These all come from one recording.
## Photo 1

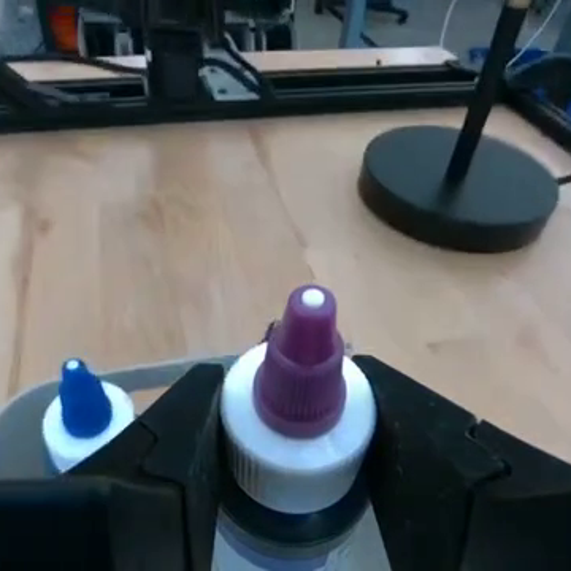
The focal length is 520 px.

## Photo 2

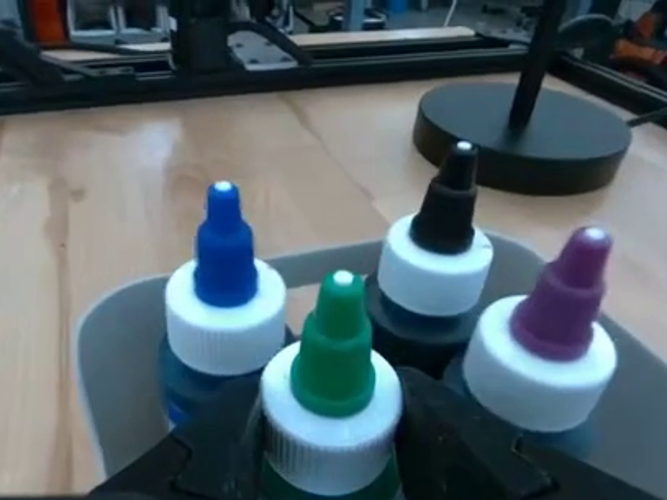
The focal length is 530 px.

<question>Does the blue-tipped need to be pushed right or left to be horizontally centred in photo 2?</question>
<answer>Right.</answer>
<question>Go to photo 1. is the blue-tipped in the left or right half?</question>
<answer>Left.</answer>
